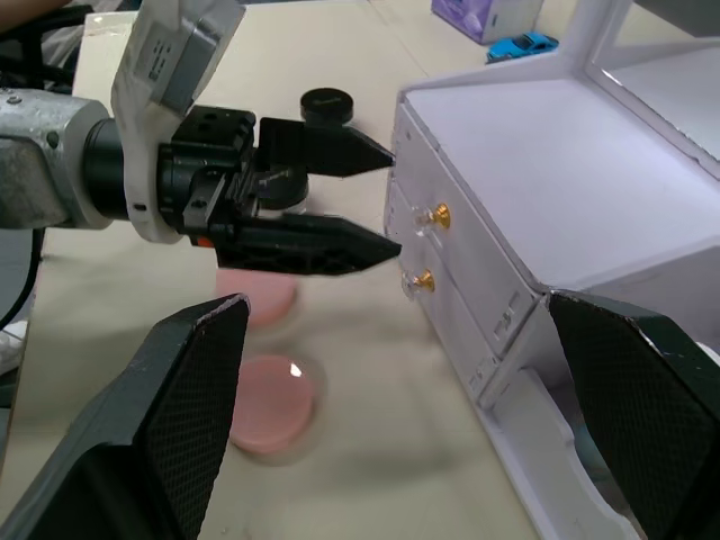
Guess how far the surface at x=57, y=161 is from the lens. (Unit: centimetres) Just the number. 18.3
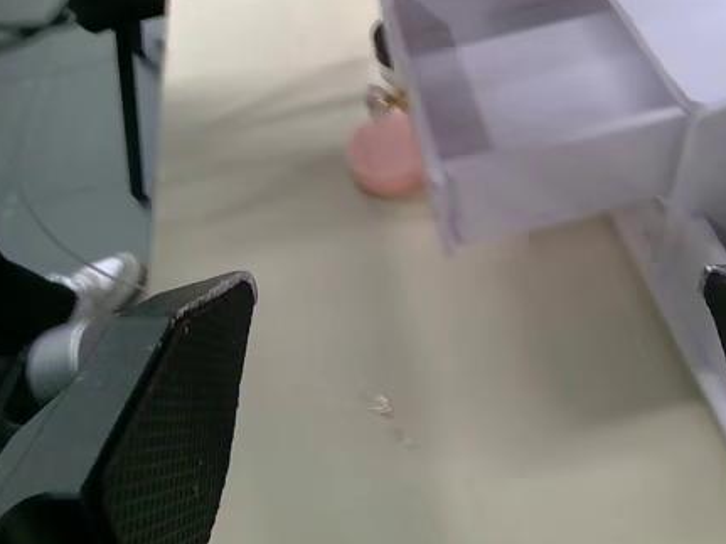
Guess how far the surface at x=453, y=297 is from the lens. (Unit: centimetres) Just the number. 33.5
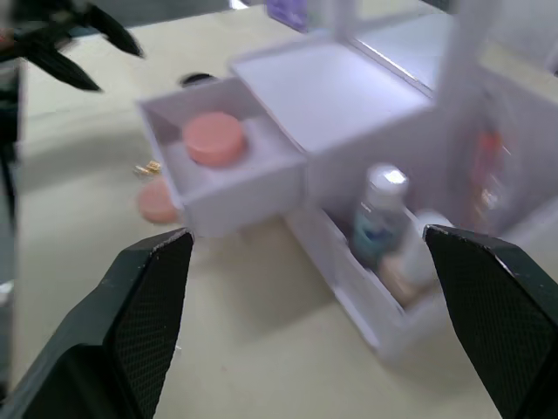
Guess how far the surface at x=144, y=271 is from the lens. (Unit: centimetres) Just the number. 6.8
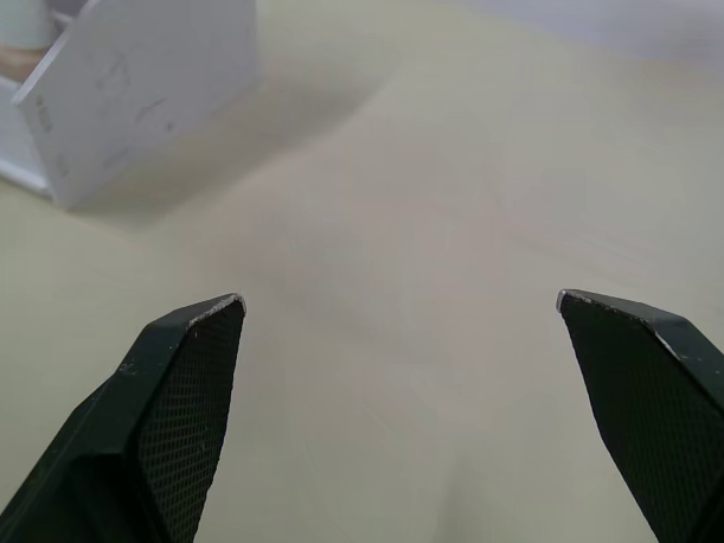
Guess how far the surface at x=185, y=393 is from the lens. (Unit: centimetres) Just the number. 6.9
